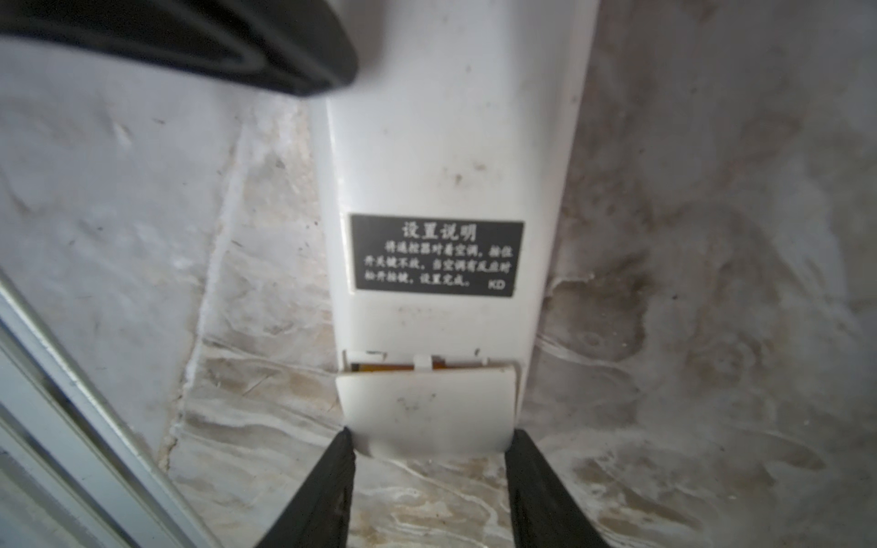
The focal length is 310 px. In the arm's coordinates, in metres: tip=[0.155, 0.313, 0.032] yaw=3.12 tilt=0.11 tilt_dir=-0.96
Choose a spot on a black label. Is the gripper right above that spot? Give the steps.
Black label: at (418, 255)
Spot straight below the gripper: (431, 403)
Error right in the image ≈ -0.001 m
Error up in the image ≈ 0.060 m
Image right, in the arm's axes = (cos(yaw), sin(yaw)) = (cos(3.12), sin(3.12)) = (-1.000, 0.022)
Image up, in the arm's axes = (-sin(yaw), cos(yaw)) = (-0.022, -1.000)
Move = error right × image right + error up × image up = -0.001 × (-1.000, 0.022) + 0.060 × (-0.022, -1.000) = (0.000, -0.060) m
Target = tip + move = (0.155, 0.313) + (0.000, -0.060) = (0.155, 0.253) m
Length of the move = √(0.000² + (-0.060)²) = 0.060 m
Lined up (within 0.02 m)? 0.060 ≥ 0.02, so no
